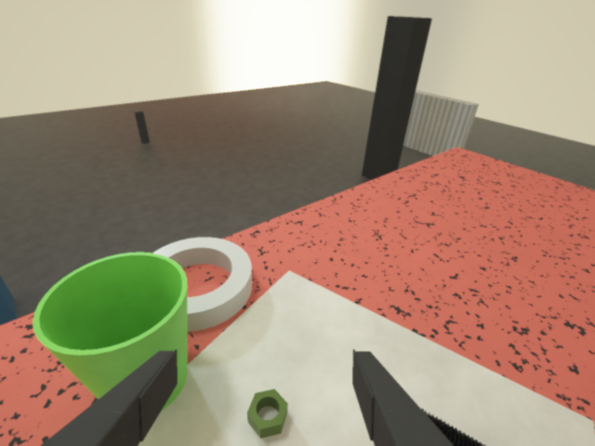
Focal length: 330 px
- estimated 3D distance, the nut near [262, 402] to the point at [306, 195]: 201 centimetres
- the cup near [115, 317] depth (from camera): 25 centimetres
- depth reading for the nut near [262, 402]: 24 centimetres
